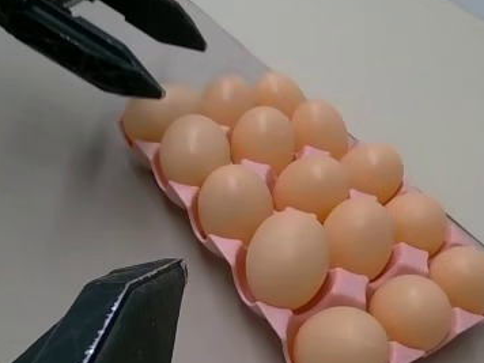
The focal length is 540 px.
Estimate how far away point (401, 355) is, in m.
0.252
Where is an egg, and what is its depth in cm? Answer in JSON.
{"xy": [340, 346], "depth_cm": 23.9}
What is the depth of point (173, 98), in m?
0.327
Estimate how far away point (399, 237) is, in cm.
30.4
